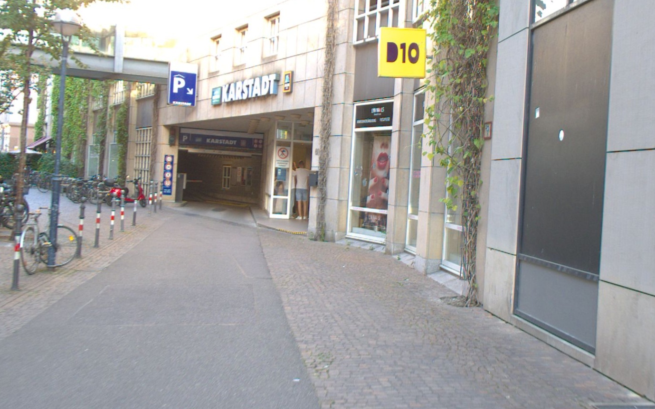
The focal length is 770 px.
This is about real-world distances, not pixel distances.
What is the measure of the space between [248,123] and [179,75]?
118 inches

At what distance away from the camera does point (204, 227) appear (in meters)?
21.2

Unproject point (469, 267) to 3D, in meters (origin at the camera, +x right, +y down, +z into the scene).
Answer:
(1.87, 0.80, 10.14)

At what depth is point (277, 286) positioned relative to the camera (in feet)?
34.4

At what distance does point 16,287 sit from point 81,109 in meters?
38.4

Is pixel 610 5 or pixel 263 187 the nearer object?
pixel 610 5

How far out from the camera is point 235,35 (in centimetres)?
2522

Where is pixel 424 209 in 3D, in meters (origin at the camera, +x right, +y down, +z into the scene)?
(1.68, 0.09, 13.33)

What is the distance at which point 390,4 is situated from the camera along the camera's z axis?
17081mm

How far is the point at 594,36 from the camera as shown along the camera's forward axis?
666cm

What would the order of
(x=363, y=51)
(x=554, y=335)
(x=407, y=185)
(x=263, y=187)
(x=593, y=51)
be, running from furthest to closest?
(x=263, y=187) → (x=363, y=51) → (x=407, y=185) → (x=554, y=335) → (x=593, y=51)

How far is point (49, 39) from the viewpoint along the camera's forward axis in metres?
16.1

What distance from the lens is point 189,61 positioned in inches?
1098

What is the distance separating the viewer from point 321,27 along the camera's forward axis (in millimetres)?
19582

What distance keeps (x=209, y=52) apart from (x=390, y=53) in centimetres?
1543

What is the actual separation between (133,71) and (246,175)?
9.44 metres

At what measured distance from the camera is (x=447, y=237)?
12828mm

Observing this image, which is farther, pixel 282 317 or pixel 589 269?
pixel 282 317

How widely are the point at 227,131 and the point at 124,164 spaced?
23.9 ft

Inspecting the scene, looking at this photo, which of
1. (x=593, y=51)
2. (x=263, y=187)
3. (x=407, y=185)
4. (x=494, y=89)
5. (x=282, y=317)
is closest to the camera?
(x=593, y=51)

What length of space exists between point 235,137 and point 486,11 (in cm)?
2389

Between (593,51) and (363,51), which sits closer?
(593,51)

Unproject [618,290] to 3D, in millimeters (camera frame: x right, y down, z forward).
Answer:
(2300, 644, 6083)
